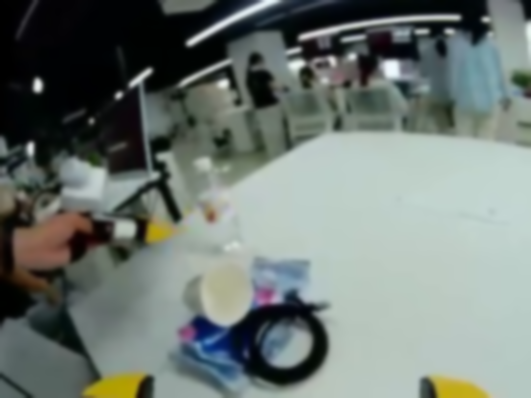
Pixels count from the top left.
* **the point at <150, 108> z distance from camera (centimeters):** 475.1
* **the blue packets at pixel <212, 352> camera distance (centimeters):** 27.4
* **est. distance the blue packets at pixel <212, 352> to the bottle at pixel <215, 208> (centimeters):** 26.4
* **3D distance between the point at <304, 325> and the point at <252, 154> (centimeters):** 399.3
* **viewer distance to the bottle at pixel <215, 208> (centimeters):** 48.6
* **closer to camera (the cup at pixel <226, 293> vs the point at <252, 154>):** cup at pixel <226, 293>
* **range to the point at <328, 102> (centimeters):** 282.4
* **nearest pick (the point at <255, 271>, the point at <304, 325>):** point at <304, 325>
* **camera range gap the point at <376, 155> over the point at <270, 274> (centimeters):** 41.1
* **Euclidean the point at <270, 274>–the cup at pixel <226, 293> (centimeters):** 11.7
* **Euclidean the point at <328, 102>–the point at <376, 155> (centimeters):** 222.8
